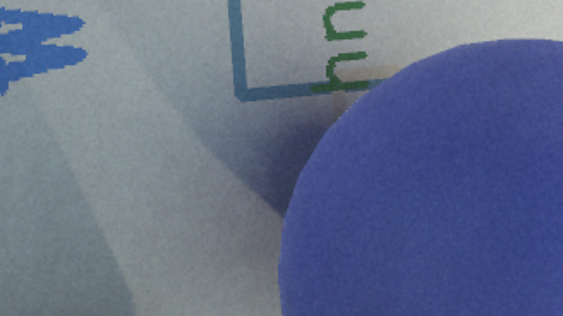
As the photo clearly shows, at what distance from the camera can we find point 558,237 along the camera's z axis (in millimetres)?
93

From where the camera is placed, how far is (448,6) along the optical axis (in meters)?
0.153

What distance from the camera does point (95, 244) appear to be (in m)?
0.143

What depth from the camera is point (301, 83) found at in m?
0.148

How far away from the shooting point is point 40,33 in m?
0.137

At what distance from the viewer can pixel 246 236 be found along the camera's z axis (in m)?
0.149

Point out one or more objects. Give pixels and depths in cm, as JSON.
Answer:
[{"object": "ball", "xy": [534, 270], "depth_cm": 9.2}]
